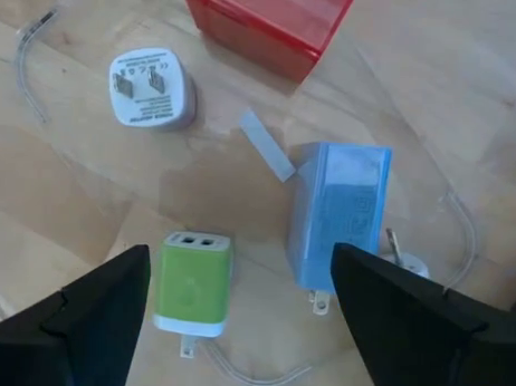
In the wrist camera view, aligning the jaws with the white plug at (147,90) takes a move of 35 millimeters left and 45 millimeters up.
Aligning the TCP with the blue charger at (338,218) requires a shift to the right.
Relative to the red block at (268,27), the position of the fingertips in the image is lower.
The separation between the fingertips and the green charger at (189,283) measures 52 millimeters.
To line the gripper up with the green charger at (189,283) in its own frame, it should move 20 millimeters left and 32 millimeters down.
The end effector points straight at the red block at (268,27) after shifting 10 millimeters right and 67 millimeters up.
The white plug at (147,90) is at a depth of 142 millimeters.
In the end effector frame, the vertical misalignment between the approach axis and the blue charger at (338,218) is 3 millimeters up.
